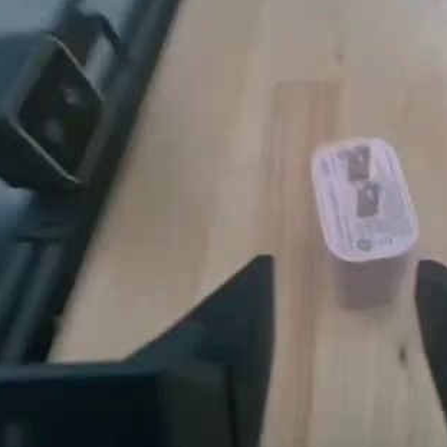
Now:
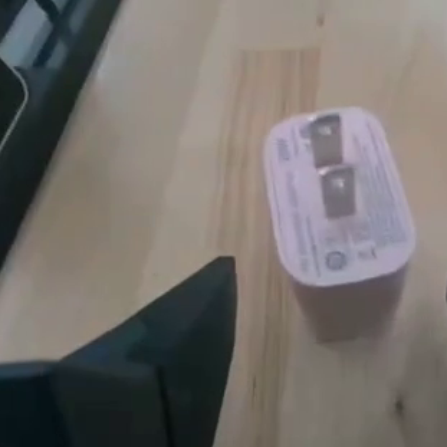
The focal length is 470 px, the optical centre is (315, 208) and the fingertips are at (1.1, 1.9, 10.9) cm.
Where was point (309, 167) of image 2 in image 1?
[344, 180]
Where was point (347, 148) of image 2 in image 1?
[372, 169]
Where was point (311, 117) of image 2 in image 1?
[345, 145]
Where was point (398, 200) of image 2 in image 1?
[407, 206]
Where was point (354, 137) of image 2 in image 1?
[377, 161]
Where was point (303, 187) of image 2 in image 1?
[341, 194]
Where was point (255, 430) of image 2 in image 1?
[296, 380]
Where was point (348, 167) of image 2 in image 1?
[375, 183]
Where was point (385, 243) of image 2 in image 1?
[398, 234]
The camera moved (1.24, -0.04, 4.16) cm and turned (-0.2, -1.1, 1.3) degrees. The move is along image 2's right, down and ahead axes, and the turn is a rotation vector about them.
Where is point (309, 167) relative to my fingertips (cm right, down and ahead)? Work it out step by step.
Match in image 1: (344, 180)
Lens distortion: small
With the camera's turn undone = (344, 180) rotated by (0.2, 1.1, -1.3) degrees = (352, 178)
Disparity in x = 352 - 309 = 43 px
Pixels from centre = 352 - 315 = 37 px
Depth = (focal length * move right - pixels from centre * move ahead) / disparity = (470 * 1.24 - 37 * 4.16) / 43 = (582.8 - 153.92) / 43 = 428.88 / 43 = 10.0 cm
Right of the camera = (x - centre x) * depth / focal length = (309 - 315) * 10.0 / 470 = -0.1 cm
Down from the camera = (y - centre y) * depth / focal length = (167 - 208) * 10.0 / 470 = -0.9 cm
From the fingertips = (right, down, depth) - fingertips = (-0.1, -0.9, 10.0) - (1.1, 1.9, 10.9) = (-1.2, -2.8, -0.9) cm
Between the fingers? no
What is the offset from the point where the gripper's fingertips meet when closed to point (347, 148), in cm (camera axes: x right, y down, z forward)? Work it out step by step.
Match in image 1: (372, 169)
Lens distortion: small
With the camera's turn undone = (372, 169) rotated by (0.2, 1.1, -1.3) degrees = (380, 166)
Disparity in x = 380 - 347 = 33 px
Pixels from centre = 380 - 315 = 65 px
Depth = (focal length * move right - pixels from centre * move ahead) / disparity = (470 * 1.24 - 65 * 4.16) / 33 = (582.8 - 270.4) / 33 = 312.4 / 33 = 9.5 cm
Right of the camera = (x - centre x) * depth / focal length = (347 - 315) * 9.5 / 470 = 0.6 cm
Down from the camera = (y - centre y) * depth / focal length = (148 - 208) * 9.5 / 470 = -1.2 cm
From the fingertips = (right, down, depth) - fingertips = (0.6, -1.2, 9.5) - (1.1, 1.9, 10.9) = (-0.5, -3.1, -1.4) cm
Between the fingers? no
